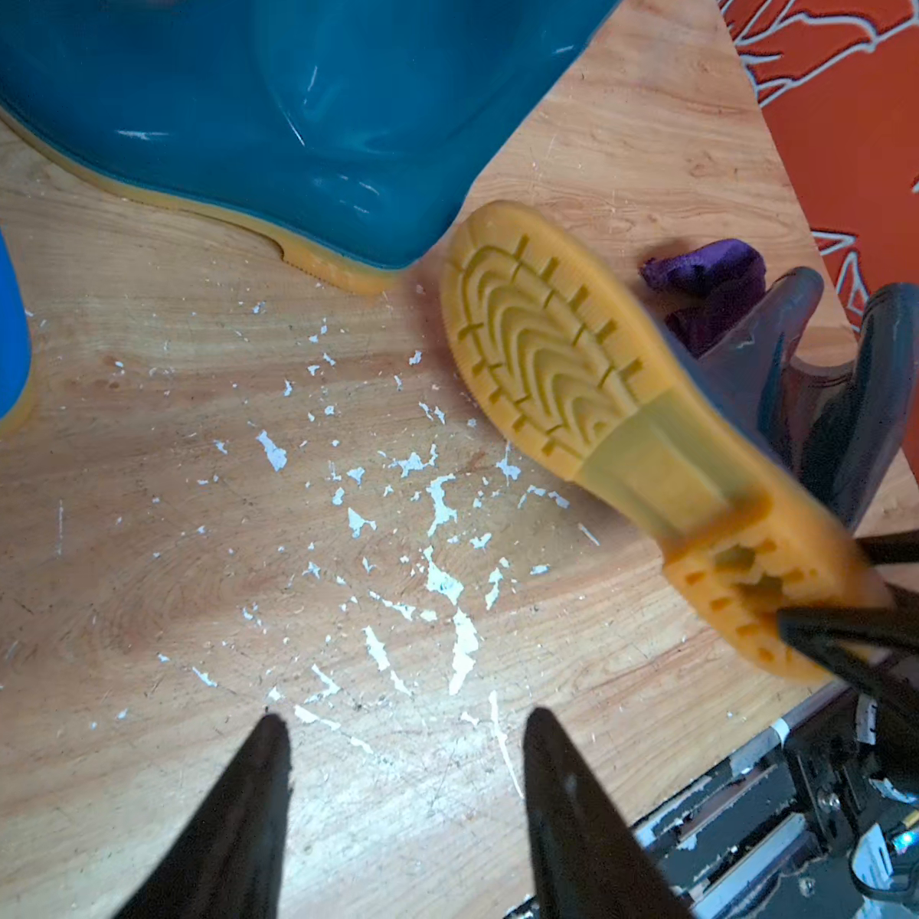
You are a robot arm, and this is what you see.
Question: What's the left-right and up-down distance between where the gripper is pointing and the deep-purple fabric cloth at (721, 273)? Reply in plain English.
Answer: The gripper is lined up with the deep-purple fabric cloth once it moves 255 mm right and 17 mm up.

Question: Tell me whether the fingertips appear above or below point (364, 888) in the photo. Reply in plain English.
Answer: The fingertips appear above point (364, 888) in the photo.

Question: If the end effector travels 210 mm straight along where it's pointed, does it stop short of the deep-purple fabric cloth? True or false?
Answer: True

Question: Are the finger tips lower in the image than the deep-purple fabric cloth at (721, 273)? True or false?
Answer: True.

